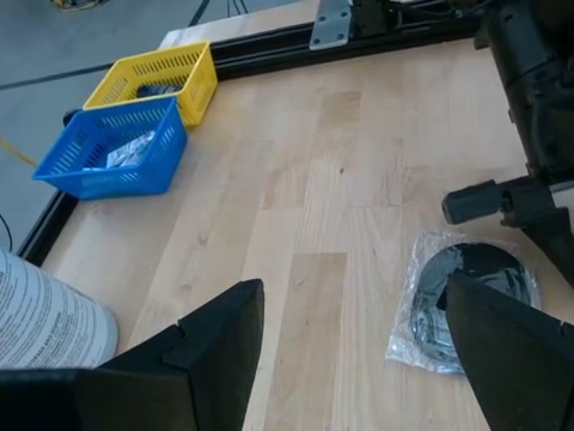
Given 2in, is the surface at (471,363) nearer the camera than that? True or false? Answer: false
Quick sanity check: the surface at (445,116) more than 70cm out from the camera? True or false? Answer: false
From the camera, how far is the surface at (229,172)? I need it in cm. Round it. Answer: 44
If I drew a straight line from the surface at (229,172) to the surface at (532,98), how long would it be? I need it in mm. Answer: 310
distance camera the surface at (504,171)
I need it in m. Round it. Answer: 0.32
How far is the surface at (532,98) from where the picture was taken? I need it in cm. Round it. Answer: 22
